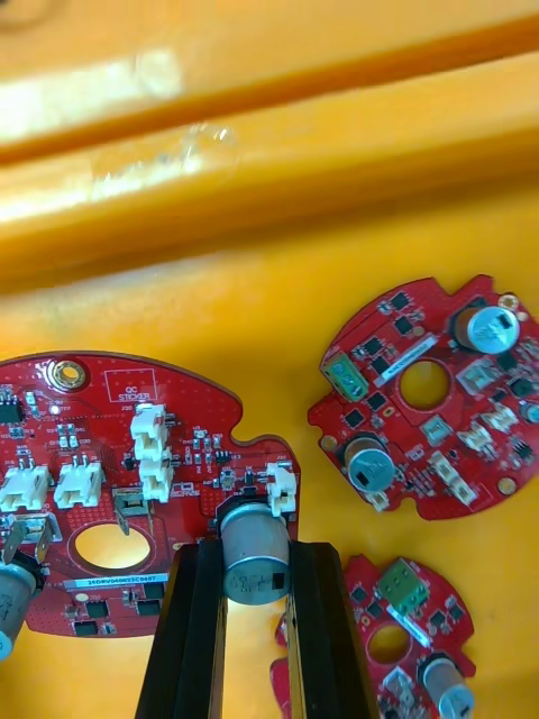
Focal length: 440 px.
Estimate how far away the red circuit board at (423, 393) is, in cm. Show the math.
Real span ≈ 9.1 cm
Edge pixels: (423, 279), (423, 517)
Apparent span = 517 - 279 = 238 px
Distance from the camera = focal length * real span / apparent span = 440 * 9.1 / 238 = 16.8 cm
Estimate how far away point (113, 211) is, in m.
0.098
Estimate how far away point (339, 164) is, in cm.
9.6
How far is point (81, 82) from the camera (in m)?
0.091
